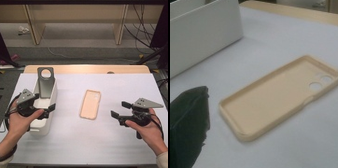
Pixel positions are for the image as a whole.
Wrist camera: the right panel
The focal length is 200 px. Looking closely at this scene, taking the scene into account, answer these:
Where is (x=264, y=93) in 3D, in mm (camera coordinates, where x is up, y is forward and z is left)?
(-14, 293, -16)

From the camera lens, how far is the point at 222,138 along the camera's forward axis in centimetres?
24.9

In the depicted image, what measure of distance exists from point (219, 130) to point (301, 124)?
103mm

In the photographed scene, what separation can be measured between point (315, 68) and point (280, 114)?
106mm

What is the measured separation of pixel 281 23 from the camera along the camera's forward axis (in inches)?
18.01

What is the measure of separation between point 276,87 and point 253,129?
78 millimetres

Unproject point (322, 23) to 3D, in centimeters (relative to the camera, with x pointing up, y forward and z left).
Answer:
(12.8, 42.5, -14.6)

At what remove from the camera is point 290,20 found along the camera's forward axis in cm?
46.6

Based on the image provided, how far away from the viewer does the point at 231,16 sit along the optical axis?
1.278ft

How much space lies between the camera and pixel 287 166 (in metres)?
0.206

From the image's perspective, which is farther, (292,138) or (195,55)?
(195,55)

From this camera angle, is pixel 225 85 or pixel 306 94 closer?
pixel 306 94

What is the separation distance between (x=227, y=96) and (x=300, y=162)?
136 millimetres

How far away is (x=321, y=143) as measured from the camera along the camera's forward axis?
0.715ft

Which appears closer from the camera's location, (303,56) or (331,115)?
(331,115)

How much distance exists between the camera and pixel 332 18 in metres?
0.481

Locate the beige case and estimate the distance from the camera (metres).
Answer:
(280, 94), 0.284 metres

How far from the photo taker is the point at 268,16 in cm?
50.4
